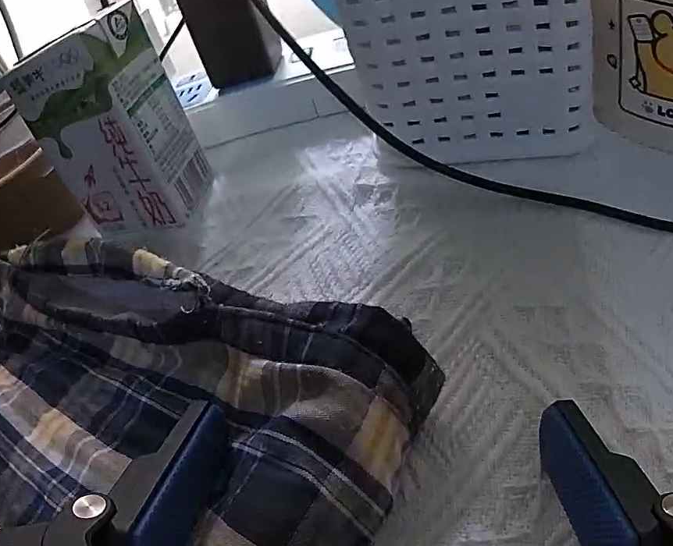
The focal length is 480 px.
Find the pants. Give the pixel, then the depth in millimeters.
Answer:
[115,371], 151 millimeters

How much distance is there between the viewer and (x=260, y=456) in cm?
10.1

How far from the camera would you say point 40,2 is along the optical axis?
1.33 metres

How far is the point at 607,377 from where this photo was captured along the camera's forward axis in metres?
0.12

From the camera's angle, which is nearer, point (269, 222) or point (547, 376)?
point (547, 376)

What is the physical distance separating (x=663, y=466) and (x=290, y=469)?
0.10 metres

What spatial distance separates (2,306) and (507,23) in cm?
24.9

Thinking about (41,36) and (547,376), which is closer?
(547,376)

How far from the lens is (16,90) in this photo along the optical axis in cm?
17.1

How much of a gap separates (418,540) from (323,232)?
0.12 meters

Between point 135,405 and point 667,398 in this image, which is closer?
point 667,398

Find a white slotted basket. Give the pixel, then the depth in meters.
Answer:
(451, 20), 0.145 meters

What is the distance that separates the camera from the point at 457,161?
0.19m

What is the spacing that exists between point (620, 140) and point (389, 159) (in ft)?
0.34

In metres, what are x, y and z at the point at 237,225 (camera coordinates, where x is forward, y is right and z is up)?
(0.211, -0.044, 0.021)

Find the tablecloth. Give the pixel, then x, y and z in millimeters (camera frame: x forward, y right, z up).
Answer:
[660, 371], at (113, 93, -29)

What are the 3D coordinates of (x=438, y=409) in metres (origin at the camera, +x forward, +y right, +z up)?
(0.131, 0.029, -0.039)

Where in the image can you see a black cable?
[544, 196]

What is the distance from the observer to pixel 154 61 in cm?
18.4

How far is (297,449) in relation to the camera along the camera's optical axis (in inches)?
3.99

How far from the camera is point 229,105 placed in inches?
9.97
